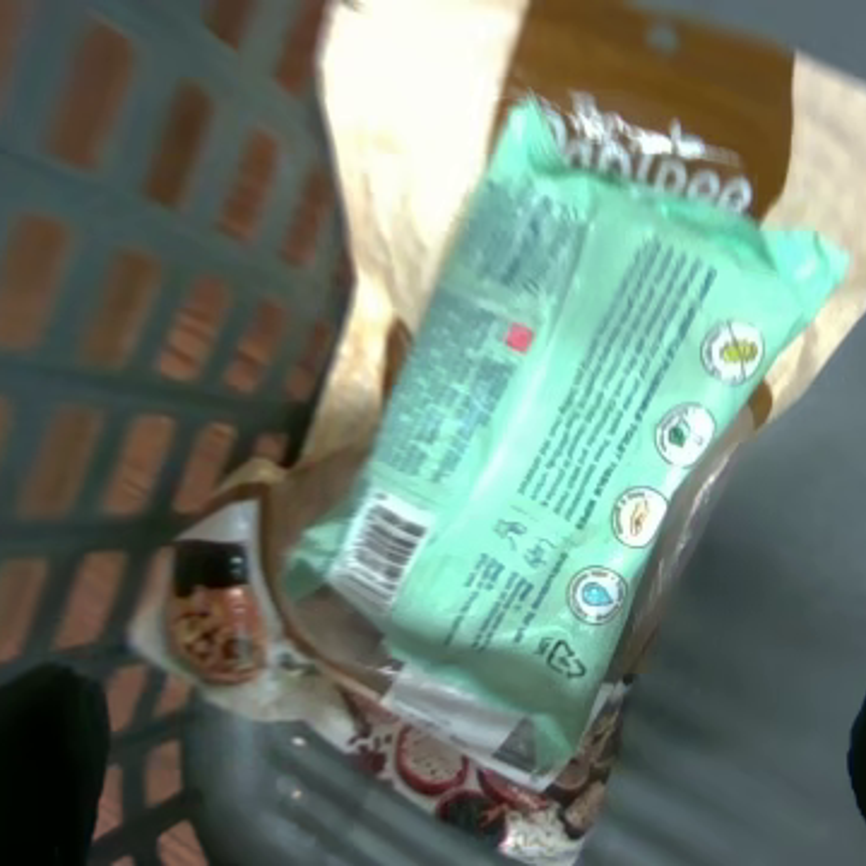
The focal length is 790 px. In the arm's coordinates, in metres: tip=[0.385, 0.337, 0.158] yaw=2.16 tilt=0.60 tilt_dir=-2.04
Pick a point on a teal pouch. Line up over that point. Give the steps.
Teal pouch: at (621, 301)
Going straight down, the gripper lands at: (577, 617)
Gap right in the picture ~ 0.009 m
Gap up in the picture ~ 0.066 m
Picture right, in the arm's axes = (cos(yaw), sin(yaw)) = (cos(2.16), sin(2.16)) = (-0.556, 0.831)
Picture up, in the arm's axes = (-sin(yaw), cos(yaw)) = (-0.831, -0.556)
Move = gap right * picture right + gap up * picture up = 0.009 * (-0.556, 0.831) + 0.066 * (-0.831, -0.556) = (-0.060, -0.029) m
Goal = tip + move = (0.385, 0.337) + (-0.060, -0.029) = (0.325, 0.308) m
Distance to move = sqrt((-0.060)**2 + (-0.029)**2) = 0.067 m
Lined up already (within 0.02 m)? 0.067 >= 0.02, so no
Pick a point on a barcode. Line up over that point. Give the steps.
Barcode: at (386, 537)
Going straight down, the gripper lands at: (577, 617)
Gap right in the picture ~ -0.043 m
Gap up in the picture ~ 0.015 m
Picture right, in the arm's axes = (cos(yaw), sin(yaw)) = (cos(2.16), sin(2.16)) = (-0.556, 0.831)
Picture up, in the arm's axes = (-sin(yaw), cos(yaw)) = (-0.831, -0.556)
Move = gap right * picture right + gap up * picture up = -0.043 * (-0.556, 0.831) + 0.015 * (-0.831, -0.556) = (0.011, -0.044) m
Goal = tip + move = (0.385, 0.337) + (0.011, -0.044) = (0.396, 0.293) m
Distance to move = sqrt(0.011**2 + (-0.044)**2) = 0.045 m
Lined up already (within 0.02 m)? 0.045 >= 0.02, so no
